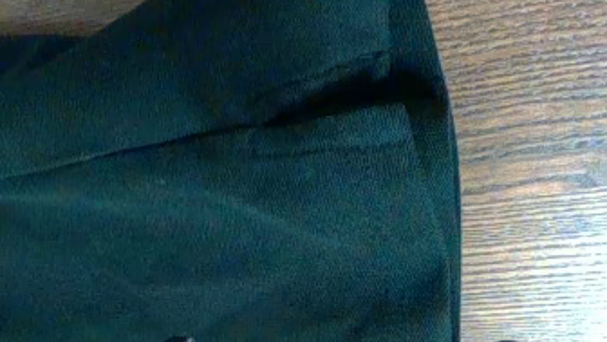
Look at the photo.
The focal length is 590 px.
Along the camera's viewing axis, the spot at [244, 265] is 19.8 centimeters out.
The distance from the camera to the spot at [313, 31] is 17.4 centimeters.
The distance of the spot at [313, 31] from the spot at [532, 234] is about 9.4 centimeters.
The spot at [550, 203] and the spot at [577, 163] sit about 1.5 centimeters from each other.
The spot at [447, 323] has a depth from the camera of 18.4 centimeters.
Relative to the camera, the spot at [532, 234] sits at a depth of 18.3 centimeters.
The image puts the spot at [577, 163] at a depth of 17.6 centimeters.
